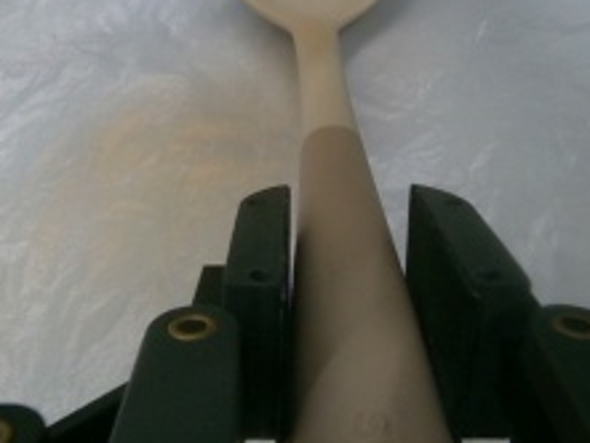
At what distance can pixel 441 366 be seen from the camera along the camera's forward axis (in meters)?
0.084

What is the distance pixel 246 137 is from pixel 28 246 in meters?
0.082

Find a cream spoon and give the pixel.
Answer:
(332,84)

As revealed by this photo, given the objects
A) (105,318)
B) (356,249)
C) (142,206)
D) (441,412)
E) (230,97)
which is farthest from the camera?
(230,97)

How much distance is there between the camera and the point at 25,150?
214mm

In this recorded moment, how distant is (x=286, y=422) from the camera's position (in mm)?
78

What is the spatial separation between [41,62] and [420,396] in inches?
9.07

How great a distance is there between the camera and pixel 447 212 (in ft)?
0.310

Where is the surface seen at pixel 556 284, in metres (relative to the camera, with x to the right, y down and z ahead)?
(0.074, 0.018, 0.164)

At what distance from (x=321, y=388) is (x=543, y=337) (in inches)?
1.11

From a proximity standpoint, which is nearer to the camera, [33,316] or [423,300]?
[423,300]

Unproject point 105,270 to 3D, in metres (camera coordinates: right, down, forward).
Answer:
(-0.058, 0.015, 0.178)

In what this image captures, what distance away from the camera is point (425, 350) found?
0.085 m

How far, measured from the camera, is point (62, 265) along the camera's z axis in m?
0.181

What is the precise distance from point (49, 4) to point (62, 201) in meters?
0.128

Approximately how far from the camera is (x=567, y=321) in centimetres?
7.3

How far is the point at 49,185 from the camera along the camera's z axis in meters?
0.202

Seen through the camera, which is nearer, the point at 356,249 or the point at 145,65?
the point at 356,249
